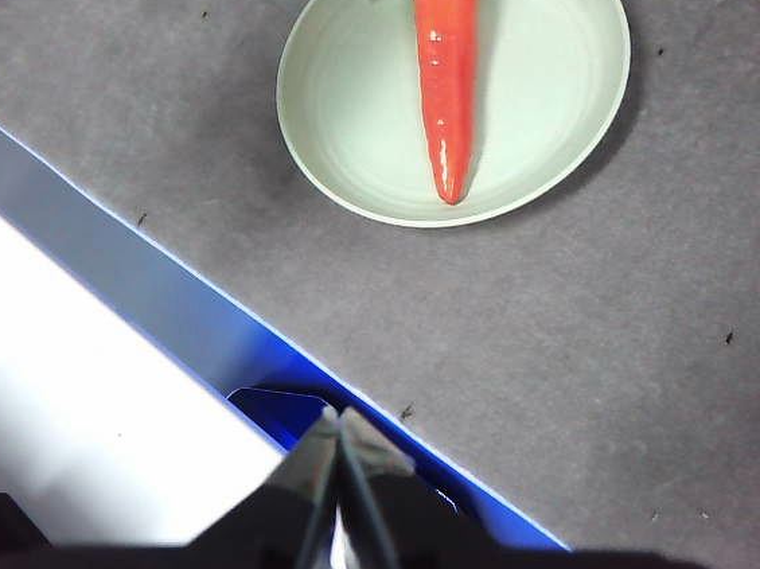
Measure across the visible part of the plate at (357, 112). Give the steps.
Real size ~ 19.1 cm
Edges: (277, 108), (616, 108)
Size in pixels = 616 - 277 = 339 px
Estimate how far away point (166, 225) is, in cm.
39.9
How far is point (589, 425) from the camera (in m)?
0.304
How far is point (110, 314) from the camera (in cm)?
39.5
